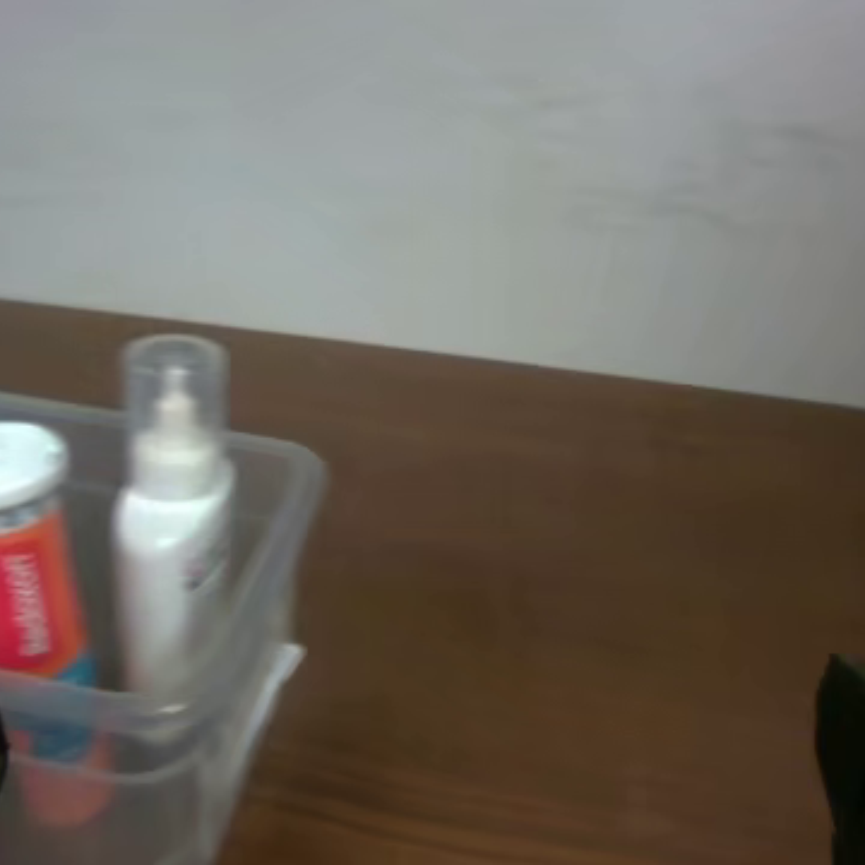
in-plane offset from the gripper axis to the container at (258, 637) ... 3.6 centimetres to the left; 7.9 centimetres down
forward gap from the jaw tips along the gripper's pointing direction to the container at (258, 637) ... 11.1 centimetres
